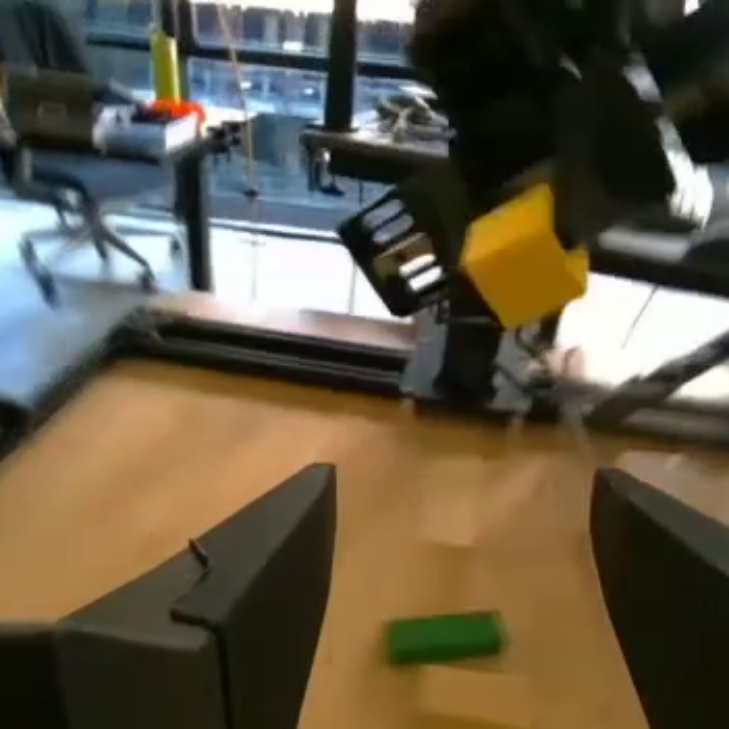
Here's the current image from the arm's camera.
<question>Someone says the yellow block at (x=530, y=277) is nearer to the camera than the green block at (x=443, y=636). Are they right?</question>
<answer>Yes.</answer>
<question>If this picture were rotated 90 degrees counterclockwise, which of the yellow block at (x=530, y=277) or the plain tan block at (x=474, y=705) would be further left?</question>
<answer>The yellow block.</answer>
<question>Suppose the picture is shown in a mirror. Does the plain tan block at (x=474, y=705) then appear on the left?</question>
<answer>Yes.</answer>
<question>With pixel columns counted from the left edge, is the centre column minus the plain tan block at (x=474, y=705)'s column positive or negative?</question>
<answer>Negative.</answer>
